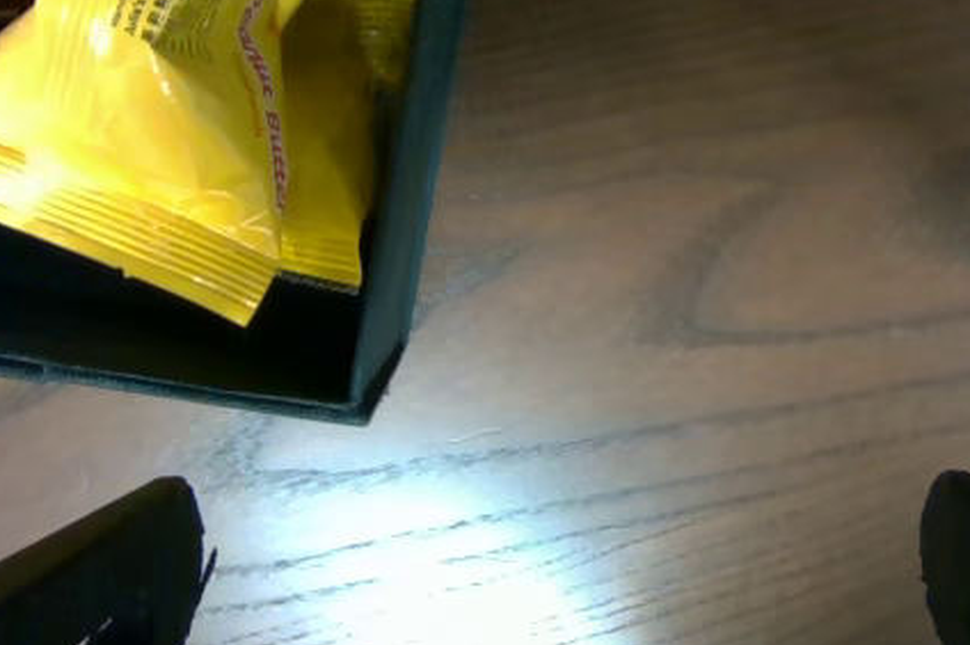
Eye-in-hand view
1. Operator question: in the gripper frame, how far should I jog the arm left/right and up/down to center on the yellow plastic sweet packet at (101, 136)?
2.9 in to the left, then 1.5 in up
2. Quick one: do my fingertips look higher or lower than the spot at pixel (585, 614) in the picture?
higher
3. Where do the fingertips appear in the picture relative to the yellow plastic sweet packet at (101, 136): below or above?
below
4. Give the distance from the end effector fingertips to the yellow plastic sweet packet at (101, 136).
3.8 in
